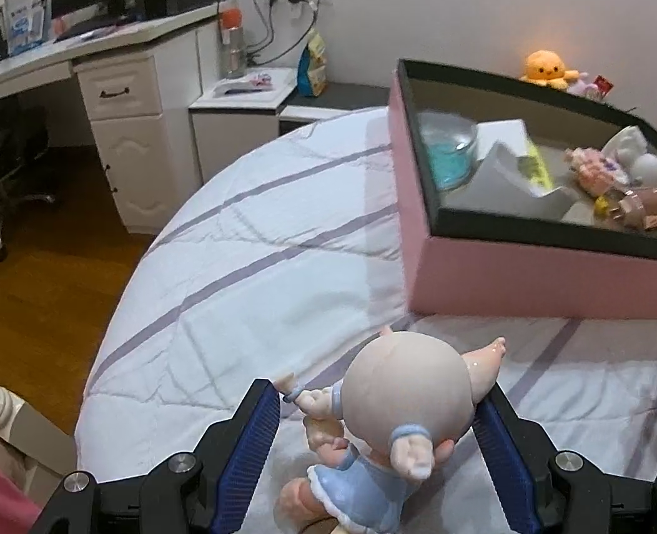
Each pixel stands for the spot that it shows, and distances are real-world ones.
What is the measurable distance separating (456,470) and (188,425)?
10.2 cm

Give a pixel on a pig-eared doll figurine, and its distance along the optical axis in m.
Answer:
(381, 438), 0.089 m

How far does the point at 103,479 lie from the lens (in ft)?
0.381

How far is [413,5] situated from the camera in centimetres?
107.3

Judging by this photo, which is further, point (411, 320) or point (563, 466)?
point (411, 320)

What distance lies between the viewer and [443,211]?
14.1cm

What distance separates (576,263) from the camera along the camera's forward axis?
0.482 feet

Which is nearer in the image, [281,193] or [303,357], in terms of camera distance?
[303,357]

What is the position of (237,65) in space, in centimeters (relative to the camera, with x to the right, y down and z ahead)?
(-34.1, -71.6, 121.8)

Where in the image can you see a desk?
[69,57]

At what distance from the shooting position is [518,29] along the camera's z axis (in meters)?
1.030

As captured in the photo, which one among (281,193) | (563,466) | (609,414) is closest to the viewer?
(563,466)

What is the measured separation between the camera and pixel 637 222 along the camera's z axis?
0.178 metres

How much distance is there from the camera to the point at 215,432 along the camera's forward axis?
0.084 metres

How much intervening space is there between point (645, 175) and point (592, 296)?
18.7 centimetres

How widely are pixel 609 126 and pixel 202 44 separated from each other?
1.179m

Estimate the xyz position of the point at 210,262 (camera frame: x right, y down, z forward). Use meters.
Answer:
(-0.062, -0.003, 0.195)

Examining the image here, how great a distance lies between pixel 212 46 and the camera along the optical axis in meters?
1.115

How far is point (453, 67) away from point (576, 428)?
0.302 m
